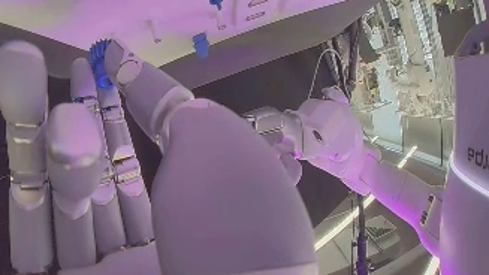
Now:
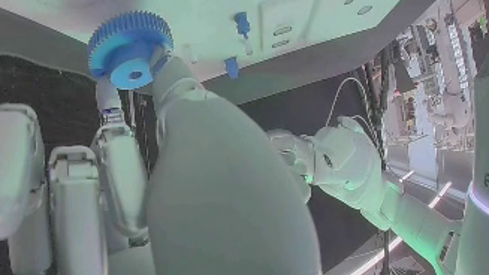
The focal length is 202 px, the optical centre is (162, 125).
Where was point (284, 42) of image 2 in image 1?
[260, 14]
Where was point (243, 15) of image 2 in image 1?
out of view
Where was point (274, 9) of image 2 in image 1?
out of view
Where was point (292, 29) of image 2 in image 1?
out of view
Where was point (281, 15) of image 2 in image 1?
out of view
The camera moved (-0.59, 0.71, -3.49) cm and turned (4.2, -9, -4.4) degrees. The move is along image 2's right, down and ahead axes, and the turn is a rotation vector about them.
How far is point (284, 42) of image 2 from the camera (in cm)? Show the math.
Match in image 1: (260, 14)
Lens distortion: too large to triangulate
Depth ≈ 24.1 cm
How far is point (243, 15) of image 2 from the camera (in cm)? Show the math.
Match in image 1: out of view, so can't triangulate
Depth ≈ 18.3 cm
